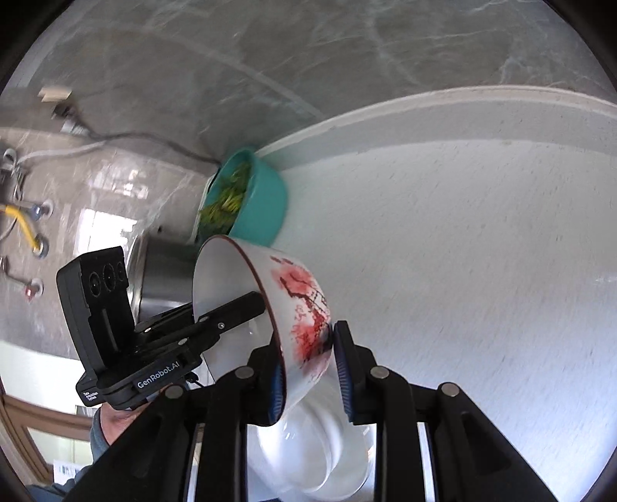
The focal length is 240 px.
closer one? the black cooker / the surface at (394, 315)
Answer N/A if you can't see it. N/A
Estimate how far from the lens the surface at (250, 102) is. 23.7 cm.
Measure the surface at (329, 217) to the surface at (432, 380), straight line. 22.7 cm.
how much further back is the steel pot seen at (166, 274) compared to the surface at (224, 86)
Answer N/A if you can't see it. 14.6 cm.
